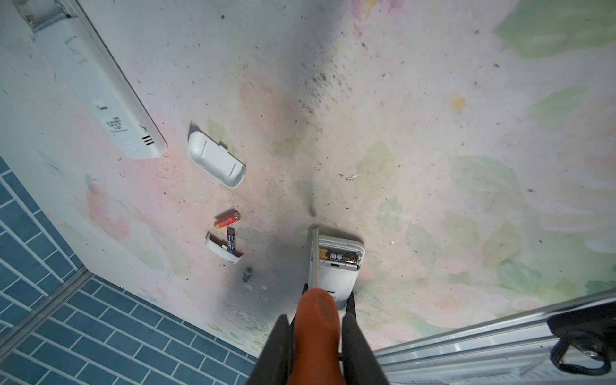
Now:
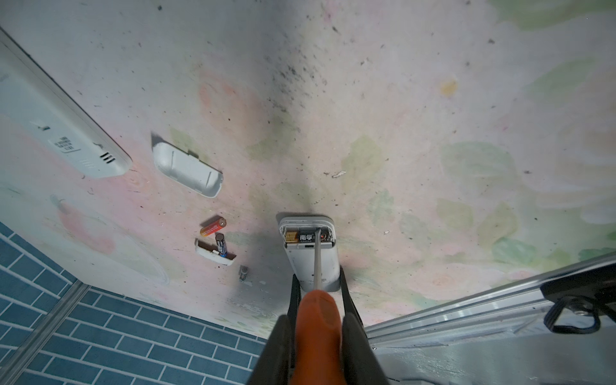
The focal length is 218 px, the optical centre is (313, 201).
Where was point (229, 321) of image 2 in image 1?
[222, 331]
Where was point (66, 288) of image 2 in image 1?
[71, 273]
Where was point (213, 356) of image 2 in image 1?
[199, 368]
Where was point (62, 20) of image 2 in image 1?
[142, 21]
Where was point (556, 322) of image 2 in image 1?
[563, 359]
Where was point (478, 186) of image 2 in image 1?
[484, 200]
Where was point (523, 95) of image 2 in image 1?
[525, 115]
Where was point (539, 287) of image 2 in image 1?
[546, 320]
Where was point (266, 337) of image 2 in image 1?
[257, 353]
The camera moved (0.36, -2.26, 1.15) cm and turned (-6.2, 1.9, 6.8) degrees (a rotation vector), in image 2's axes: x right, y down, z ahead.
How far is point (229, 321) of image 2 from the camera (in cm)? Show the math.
Same point in image 1: (222, 331)
Lens distortion: small, but non-square pixels can throw off triangulation
Depth ≈ 65.6 cm
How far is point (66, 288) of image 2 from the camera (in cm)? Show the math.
Same point in image 1: (71, 273)
Lens distortion: small, but non-square pixels can throw off triangulation
Depth ≈ 66.7 cm
